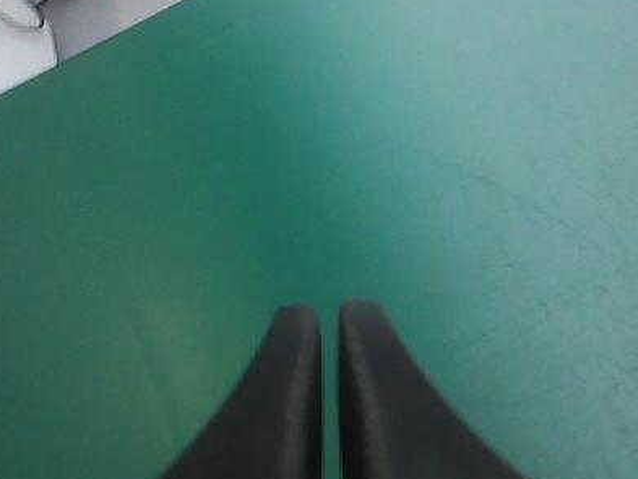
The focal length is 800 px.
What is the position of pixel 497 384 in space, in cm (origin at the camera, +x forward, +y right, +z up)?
(39.0, 8.4, -6.8)

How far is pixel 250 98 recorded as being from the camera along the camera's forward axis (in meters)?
0.53

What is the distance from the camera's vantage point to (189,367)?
452mm

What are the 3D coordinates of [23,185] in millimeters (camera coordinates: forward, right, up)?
(566, -207, 38)

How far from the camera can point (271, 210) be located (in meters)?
0.48

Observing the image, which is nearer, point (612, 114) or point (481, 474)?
point (481, 474)

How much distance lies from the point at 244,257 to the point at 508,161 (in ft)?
0.53

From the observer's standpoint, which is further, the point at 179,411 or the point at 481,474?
the point at 179,411

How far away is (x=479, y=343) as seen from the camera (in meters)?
0.40

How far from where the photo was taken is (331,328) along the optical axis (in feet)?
1.42

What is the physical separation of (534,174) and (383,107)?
104 mm

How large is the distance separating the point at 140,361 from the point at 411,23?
0.27 meters

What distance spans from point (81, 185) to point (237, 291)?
15.6cm

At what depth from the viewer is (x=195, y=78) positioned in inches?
21.82

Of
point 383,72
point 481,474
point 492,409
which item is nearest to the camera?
point 481,474

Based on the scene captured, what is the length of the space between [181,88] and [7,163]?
14.1 cm

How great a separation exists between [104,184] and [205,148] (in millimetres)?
75

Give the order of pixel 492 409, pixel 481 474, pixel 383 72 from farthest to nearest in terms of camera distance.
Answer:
pixel 383 72 → pixel 492 409 → pixel 481 474

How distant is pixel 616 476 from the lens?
1.171 feet

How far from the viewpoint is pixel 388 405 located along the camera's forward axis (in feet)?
0.29

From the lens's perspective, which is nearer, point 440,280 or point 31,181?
point 440,280

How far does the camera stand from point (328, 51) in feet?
1.71

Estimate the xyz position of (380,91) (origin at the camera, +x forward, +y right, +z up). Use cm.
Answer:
(49.1, 3.8, 9.2)
